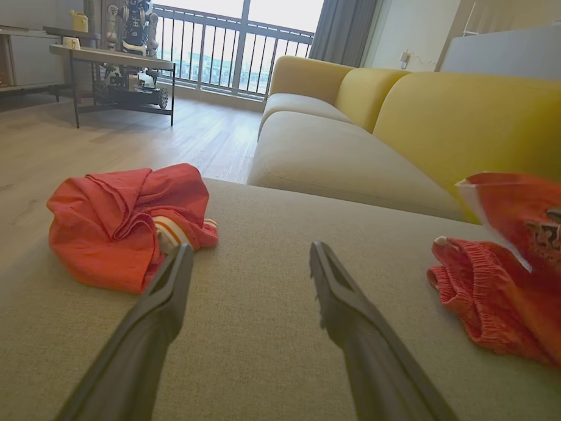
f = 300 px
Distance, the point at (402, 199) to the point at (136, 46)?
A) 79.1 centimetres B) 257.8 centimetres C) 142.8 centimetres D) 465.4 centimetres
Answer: B
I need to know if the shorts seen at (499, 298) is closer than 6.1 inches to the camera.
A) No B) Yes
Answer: A
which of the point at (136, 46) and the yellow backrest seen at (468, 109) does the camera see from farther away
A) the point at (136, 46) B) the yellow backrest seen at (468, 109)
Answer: A
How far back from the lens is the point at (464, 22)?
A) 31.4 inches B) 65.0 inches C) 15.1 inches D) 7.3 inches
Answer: B
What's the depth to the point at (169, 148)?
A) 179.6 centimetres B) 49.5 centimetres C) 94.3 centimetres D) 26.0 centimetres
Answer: A
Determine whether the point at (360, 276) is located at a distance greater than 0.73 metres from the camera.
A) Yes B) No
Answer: B
